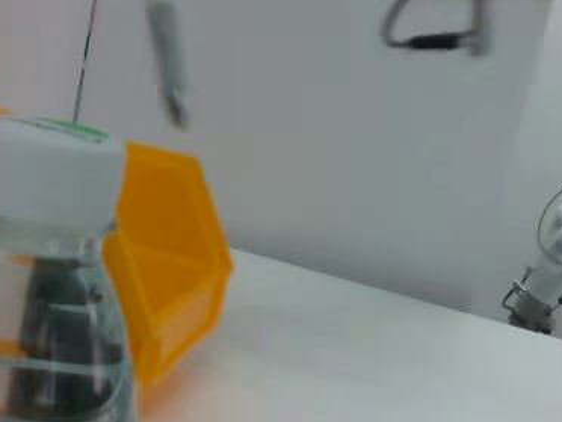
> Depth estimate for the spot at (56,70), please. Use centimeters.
About 80.8 centimeters.
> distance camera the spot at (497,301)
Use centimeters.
Close to 222.5 centimeters.
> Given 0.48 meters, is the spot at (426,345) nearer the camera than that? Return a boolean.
False
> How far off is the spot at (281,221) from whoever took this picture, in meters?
Roughly 0.854 meters from the viewpoint.
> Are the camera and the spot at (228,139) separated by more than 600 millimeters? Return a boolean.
True
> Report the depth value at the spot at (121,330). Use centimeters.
20.2 centimeters from the camera.
